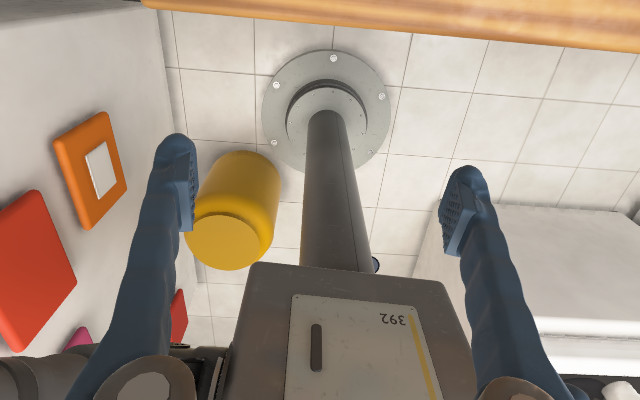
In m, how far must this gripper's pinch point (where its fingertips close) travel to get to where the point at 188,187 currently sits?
0.07

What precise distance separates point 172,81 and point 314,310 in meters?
1.27

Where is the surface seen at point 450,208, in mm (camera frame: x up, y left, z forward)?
(-4, -62, 163)

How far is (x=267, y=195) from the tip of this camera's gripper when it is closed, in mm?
1199

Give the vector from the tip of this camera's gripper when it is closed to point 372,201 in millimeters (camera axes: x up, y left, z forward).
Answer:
(-19, -260, 1528)

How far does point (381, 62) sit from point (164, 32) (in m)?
0.84

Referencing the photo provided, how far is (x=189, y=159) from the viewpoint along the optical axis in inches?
5.83

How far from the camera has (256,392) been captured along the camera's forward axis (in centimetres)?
36.1

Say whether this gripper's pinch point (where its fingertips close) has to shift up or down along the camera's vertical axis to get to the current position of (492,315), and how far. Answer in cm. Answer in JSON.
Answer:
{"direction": "down", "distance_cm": 4.5}

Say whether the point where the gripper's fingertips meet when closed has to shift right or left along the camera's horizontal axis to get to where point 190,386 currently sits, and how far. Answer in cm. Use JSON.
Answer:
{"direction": "left", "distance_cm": 2.7}

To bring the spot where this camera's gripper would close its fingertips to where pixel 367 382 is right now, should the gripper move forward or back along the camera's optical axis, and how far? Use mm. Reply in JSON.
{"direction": "forward", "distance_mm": 211}

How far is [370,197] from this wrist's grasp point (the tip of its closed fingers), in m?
1.54

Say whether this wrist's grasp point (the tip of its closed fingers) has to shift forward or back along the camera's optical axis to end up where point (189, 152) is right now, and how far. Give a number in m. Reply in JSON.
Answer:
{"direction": "back", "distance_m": 0.023}

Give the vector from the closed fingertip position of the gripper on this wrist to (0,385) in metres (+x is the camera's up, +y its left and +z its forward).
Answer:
(-0.143, 0.227, 0.065)

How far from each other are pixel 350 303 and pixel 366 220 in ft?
4.27

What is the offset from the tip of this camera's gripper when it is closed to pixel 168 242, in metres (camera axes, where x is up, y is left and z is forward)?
(-0.025, 0.049, -0.070)

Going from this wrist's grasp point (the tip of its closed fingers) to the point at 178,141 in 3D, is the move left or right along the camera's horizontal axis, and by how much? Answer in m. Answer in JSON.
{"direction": "left", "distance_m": 0.065}

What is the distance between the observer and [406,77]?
1386 millimetres

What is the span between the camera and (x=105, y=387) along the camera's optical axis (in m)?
0.06

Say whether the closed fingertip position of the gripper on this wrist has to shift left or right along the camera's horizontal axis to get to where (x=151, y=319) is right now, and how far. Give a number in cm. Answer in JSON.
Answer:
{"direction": "left", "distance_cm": 4.2}
